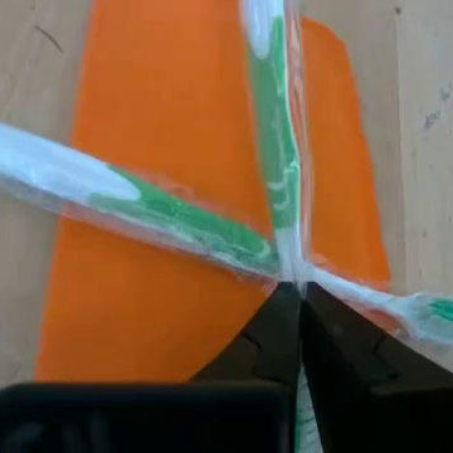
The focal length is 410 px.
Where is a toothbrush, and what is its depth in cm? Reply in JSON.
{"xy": [54, 176], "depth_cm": 10.9}
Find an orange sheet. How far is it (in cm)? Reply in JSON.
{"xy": [146, 310], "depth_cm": 10.6}
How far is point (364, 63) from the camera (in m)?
0.171
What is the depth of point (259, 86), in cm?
14.3
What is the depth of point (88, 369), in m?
0.097
